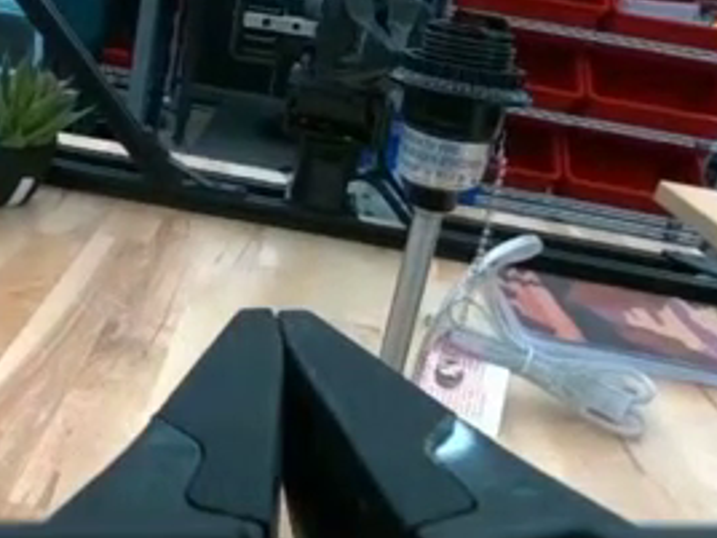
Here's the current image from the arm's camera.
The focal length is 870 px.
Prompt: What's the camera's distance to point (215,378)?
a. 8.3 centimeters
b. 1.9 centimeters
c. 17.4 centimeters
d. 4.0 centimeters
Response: a.

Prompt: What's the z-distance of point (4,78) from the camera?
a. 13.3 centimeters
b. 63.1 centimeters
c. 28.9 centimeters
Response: b.

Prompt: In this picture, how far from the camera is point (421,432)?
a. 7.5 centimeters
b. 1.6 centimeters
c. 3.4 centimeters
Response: a.

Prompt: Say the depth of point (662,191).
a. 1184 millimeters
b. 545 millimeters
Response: a.

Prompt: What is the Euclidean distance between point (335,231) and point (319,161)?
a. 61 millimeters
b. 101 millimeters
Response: a.

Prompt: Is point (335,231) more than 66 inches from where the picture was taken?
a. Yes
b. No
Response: b.

